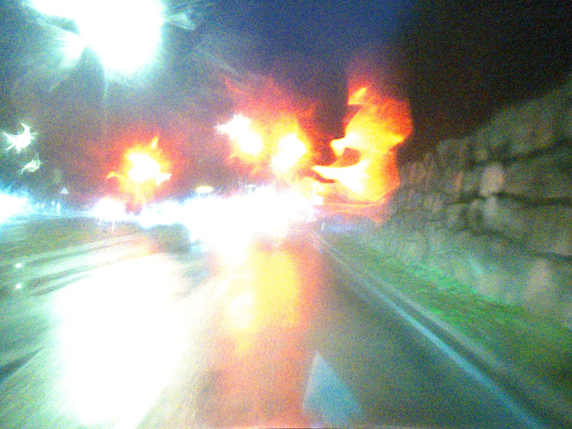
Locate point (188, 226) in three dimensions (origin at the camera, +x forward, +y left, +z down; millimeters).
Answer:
(55548, 9363, 1134)

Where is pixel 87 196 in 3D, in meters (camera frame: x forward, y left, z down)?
(64.06, 21.92, -1.91)

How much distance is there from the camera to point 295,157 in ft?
152

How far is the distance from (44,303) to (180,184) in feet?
155

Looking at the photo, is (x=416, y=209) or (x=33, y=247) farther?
(x=33, y=247)

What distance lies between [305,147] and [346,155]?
10.8 ft

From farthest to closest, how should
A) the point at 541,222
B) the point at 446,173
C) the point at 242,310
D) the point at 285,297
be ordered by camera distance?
1. the point at 446,173
2. the point at 285,297
3. the point at 242,310
4. the point at 541,222

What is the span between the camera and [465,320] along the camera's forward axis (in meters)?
7.54

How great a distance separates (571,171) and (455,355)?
2.54 m

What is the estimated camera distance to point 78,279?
1177 cm

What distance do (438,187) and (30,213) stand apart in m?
73.2

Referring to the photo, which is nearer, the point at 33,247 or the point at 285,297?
the point at 285,297

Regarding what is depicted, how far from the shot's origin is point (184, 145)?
181 feet

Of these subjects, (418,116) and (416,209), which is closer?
(416,209)

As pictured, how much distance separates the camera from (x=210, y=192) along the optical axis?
5589 cm

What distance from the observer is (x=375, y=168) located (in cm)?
4654

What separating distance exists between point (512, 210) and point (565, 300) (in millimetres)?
2159

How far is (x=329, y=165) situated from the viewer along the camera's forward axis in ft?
152

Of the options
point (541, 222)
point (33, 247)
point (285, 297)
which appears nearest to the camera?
point (541, 222)

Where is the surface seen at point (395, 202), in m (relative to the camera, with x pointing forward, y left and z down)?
(17.53, -3.35, -0.35)

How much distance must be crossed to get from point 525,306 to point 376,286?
4.70 meters

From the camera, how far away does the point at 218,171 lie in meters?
55.7

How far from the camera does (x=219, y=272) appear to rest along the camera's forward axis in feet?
45.2
